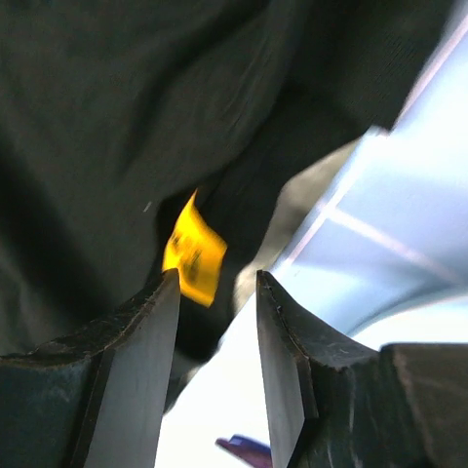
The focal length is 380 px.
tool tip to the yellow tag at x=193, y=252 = 1.4 centimetres
